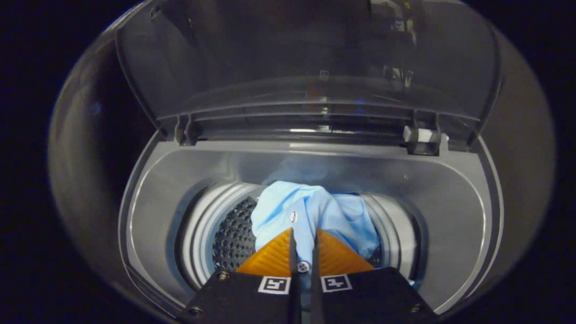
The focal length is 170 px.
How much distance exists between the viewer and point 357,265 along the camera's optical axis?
0.08 m

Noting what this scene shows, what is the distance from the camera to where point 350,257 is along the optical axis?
0.09 metres

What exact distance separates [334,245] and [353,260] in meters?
0.02

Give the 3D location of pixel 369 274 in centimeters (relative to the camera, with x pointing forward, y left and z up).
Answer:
(6.2, -3.9, -6.6)

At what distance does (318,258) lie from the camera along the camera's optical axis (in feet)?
0.31

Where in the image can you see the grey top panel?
(439, 202)

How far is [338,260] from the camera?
90 millimetres

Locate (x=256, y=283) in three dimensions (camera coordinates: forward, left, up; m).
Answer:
(0.063, 0.018, -0.068)

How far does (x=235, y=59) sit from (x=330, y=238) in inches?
6.70

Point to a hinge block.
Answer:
[421,140]

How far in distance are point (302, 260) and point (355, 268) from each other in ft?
0.13

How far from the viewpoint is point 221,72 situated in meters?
0.12

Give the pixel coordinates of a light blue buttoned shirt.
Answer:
(310, 213)

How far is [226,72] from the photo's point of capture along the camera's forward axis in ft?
0.38

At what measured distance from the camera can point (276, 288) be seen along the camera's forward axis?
0.06m

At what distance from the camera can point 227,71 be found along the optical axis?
0.11 meters
